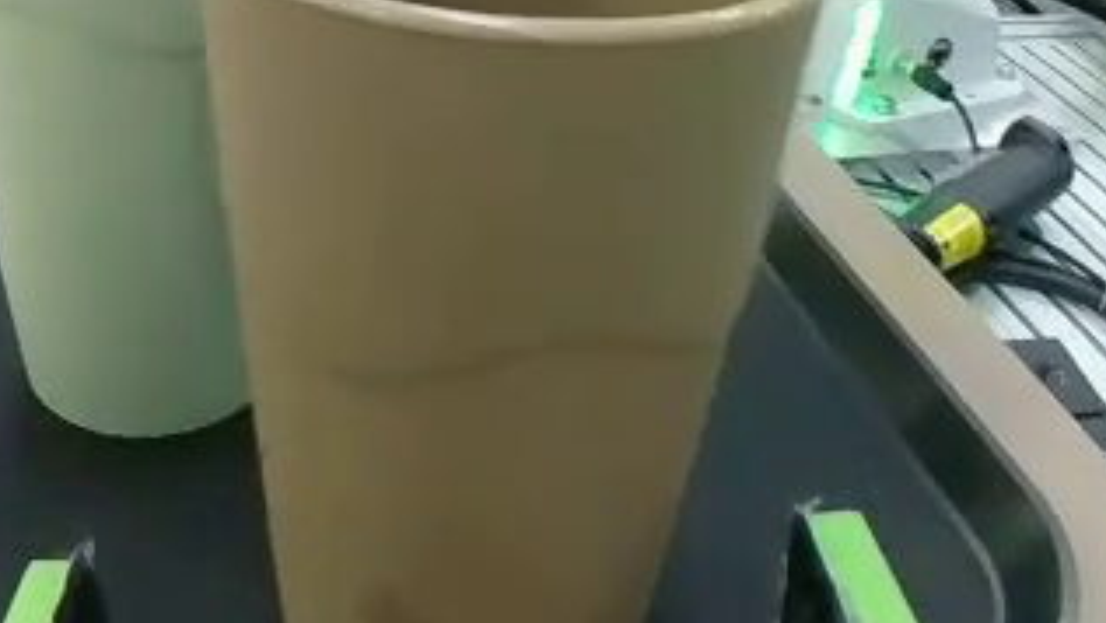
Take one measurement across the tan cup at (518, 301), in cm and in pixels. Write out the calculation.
Actual span ≈ 7.0 cm
Edge pixels: (245, 335), (749, 273)
Apparent span = √((749 - 245)² + (335 - 273)²) = 508 px
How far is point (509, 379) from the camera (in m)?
0.16
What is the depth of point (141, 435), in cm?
29.5
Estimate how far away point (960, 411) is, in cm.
30.3
